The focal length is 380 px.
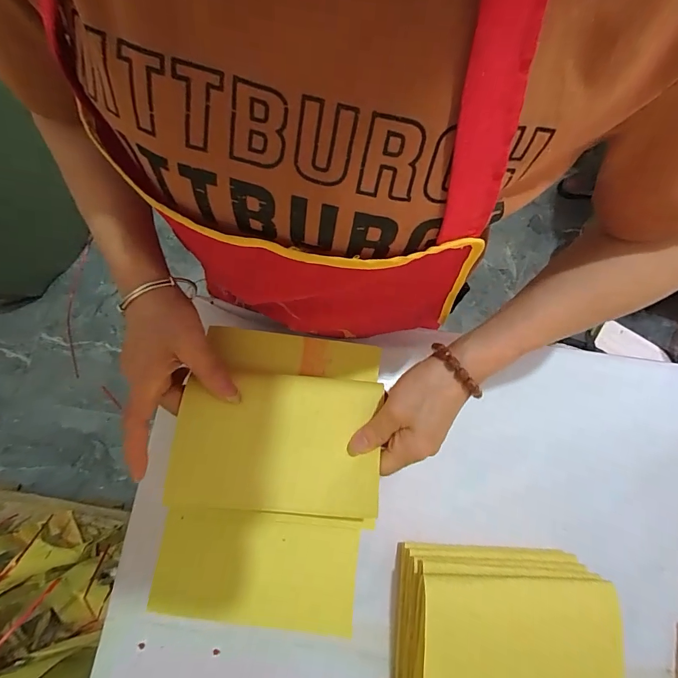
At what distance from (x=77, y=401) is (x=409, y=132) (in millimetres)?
1495

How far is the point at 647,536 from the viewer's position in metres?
0.388

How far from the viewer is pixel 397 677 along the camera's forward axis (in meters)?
0.338

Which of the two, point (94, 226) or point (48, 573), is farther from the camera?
point (48, 573)

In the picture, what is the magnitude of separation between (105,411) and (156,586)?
1.196m

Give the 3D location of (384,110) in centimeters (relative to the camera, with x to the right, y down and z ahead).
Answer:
(1.7, -8.5, 14.1)

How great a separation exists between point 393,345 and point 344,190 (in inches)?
10.97

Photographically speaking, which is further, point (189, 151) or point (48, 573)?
point (48, 573)

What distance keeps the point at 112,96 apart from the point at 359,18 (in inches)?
4.17

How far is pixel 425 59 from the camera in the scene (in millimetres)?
127

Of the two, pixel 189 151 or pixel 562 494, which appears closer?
pixel 189 151

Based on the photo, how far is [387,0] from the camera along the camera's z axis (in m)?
0.121

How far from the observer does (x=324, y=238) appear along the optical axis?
181 millimetres

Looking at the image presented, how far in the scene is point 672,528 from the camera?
386 mm

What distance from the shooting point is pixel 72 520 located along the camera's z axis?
1.048m

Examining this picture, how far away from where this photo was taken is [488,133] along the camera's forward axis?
14.3 cm

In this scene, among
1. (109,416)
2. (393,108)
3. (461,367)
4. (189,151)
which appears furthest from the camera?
(109,416)

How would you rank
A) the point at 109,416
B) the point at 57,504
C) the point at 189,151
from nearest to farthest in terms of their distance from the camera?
the point at 189,151 → the point at 57,504 → the point at 109,416

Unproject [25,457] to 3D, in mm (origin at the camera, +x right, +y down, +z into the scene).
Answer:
(-1020, 384, 1235)

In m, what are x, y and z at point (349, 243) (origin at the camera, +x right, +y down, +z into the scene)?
(0.005, -0.045, 0.179)

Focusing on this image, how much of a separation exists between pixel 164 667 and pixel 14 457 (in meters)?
1.264

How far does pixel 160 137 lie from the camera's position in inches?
6.29

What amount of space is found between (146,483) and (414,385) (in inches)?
11.99
